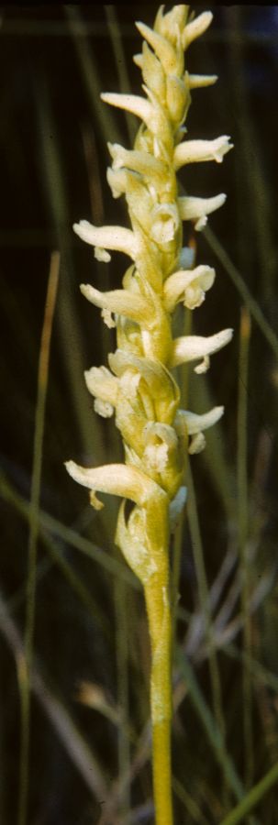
point-to-point distance the spiral arrangement of flowers at pixel (149,335)–the thin reed stem at pixel (245,539) - 65 millimeters.
distance camera to the spiral arrangement of flowers at pixel (149,335) - 196 millimeters.
